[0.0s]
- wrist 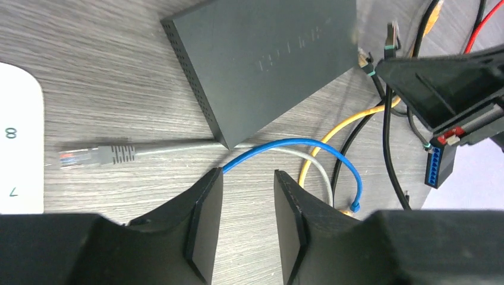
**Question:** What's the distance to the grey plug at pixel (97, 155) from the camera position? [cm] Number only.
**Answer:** 17.2

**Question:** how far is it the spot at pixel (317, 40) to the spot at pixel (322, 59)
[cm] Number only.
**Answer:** 1.8

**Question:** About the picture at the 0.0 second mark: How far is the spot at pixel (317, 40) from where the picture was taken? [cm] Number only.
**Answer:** 21.1

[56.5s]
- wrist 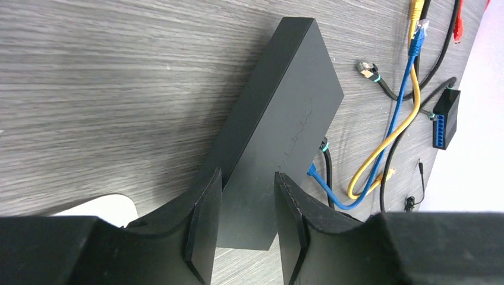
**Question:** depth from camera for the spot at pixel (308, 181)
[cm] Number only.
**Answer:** 29.2

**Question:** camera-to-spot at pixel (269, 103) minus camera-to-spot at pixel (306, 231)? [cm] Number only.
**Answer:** 9.1

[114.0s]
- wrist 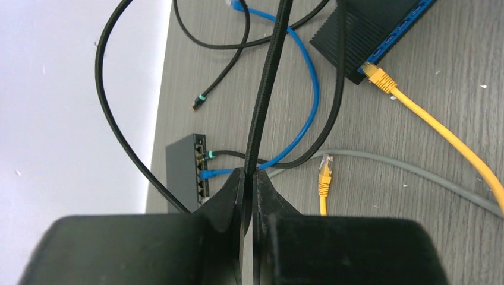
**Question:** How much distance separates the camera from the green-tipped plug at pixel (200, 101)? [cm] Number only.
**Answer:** 46.3

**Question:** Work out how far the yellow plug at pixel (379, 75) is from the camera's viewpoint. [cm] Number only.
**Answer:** 23.3

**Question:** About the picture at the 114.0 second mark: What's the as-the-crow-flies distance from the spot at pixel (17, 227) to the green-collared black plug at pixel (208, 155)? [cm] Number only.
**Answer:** 38.4

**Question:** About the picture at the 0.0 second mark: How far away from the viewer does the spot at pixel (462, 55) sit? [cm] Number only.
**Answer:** 22.4

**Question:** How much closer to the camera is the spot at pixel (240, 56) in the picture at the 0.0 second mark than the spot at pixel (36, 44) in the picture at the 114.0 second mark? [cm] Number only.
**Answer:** 28.8

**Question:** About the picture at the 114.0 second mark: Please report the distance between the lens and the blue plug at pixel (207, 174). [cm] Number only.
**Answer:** 40.7

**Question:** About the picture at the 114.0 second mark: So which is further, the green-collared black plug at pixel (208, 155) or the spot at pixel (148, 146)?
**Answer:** spot at pixel (148, 146)

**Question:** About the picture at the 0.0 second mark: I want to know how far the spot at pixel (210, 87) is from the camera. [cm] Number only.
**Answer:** 17.2

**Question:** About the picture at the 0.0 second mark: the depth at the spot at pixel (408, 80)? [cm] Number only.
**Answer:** 24.2

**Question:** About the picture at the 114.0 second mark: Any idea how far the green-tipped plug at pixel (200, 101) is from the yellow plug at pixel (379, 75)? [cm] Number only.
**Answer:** 31.1

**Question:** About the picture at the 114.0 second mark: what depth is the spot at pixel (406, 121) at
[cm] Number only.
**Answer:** 22.7

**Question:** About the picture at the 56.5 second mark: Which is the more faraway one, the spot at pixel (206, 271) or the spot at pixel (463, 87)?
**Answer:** spot at pixel (463, 87)

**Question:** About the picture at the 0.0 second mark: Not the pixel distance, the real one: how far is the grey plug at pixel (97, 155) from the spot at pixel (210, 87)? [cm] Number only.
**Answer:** 8.8

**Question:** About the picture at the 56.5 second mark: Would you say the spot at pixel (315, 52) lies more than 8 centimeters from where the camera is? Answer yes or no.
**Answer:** Yes

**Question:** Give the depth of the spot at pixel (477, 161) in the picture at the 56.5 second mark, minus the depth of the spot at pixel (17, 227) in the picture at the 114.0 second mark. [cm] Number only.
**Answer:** 19.6

